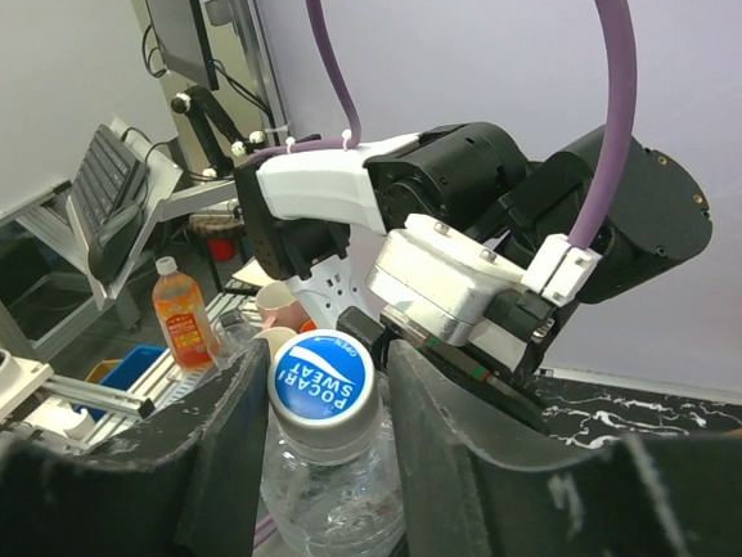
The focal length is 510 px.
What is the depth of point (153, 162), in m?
0.626
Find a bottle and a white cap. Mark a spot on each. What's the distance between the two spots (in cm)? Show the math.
Bottle: at (178, 295), depth ~ 83.9 cm
White cap: at (166, 265), depth ~ 83.2 cm
Gap across the image ~ 5.2 cm
Depth gap = 83.9 - 83.2 = 0.7 cm
Total distance = sqrt(gap across the image**2 + depth gap**2) = sqrt(5.2**2 + 0.7**2) = 5.2 cm
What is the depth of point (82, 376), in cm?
219.4
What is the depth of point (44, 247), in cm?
257.2
